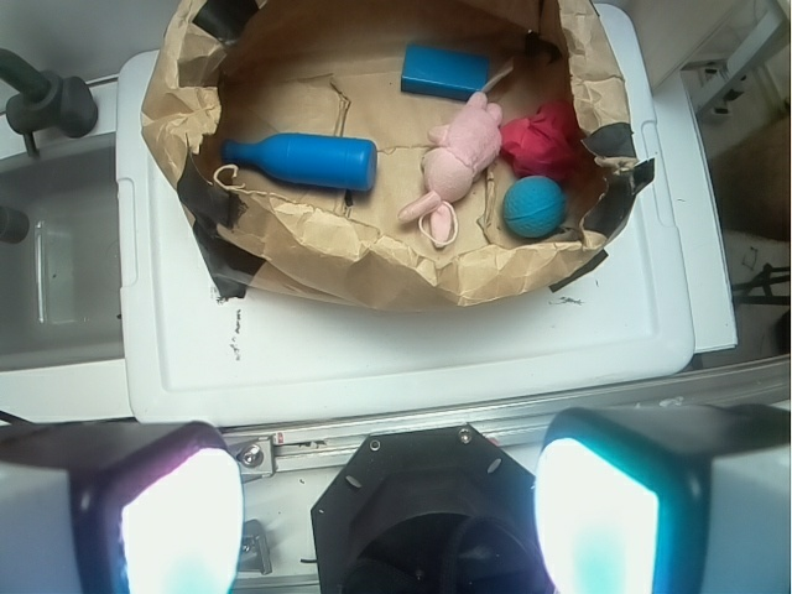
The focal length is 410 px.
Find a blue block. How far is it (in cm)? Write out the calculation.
Position in the image: (447, 69)
Opposite edges: (402, 66), (488, 81)
Span in the image = √((488 − 402)² + (81 − 66)²) = 87 px
Real span ≈ 6.3 cm
Depth = focal length × real span / span in the image = 410 × 6.3 / 87 = 29.7 cm
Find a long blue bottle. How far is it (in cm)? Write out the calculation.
Position in the image: (301, 160)
Opposite edges: (297, 184), (301, 133)
Span in the image = √((301 − 297)² + (184 − 133)²) = 51 px
Real span ≈ 3.4 cm
Depth = focal length × real span / span in the image = 410 × 3.4 / 51 = 27.3 cm
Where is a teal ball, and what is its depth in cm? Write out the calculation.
Position in the image: (533, 206)
Opposite edges: (503, 207), (566, 207)
Span in the image = 566 − 503 = 63 px
Real span ≈ 3.9 cm
Depth = focal length × real span / span in the image = 410 × 3.9 / 63 = 25.4 cm
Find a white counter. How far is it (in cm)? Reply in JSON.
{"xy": [408, 352], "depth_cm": 28.0}
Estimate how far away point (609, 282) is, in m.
0.28
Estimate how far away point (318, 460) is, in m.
0.28
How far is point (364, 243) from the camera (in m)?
0.18
